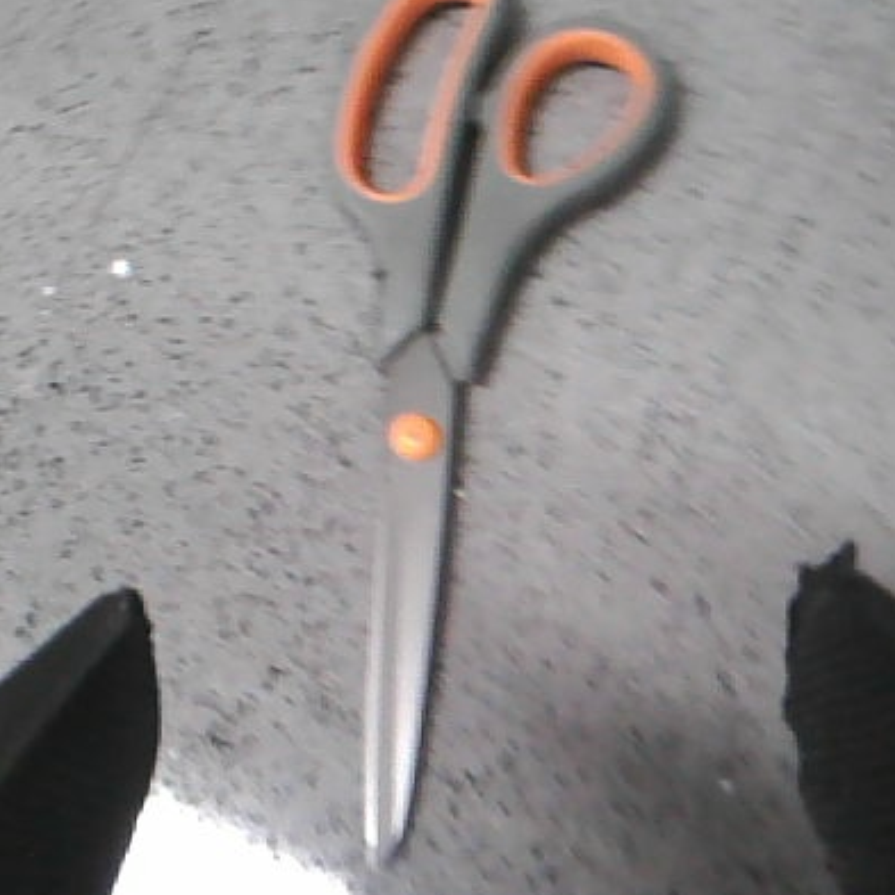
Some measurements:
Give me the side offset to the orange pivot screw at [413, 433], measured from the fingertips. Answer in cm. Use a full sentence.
Taken left-right from the claw, the orange pivot screw at [413, 433] is located 1.3 centimeters to the left.

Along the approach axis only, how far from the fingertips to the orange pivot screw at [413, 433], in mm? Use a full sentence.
The gripper's remaining advance to be level with the orange pivot screw at [413, 433] is 117 millimeters.

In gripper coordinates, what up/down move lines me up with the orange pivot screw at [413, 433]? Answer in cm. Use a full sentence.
In the tool frame, the vertical correction needed to align with the orange pivot screw at [413, 433] is 2.7 centimeters down.

